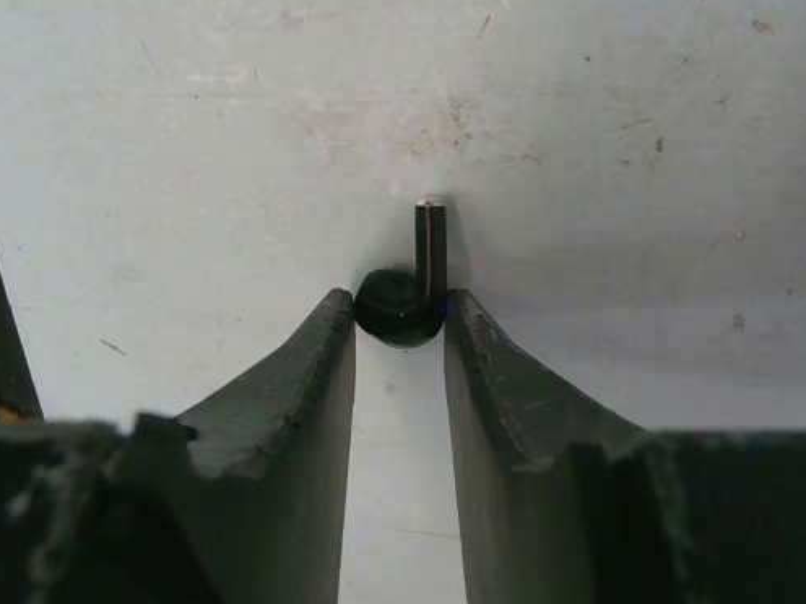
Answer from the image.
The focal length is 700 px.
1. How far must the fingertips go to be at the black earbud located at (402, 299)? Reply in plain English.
Straight-line range from the fingertips to the black earbud located at (402, 299): 0.3 centimetres.
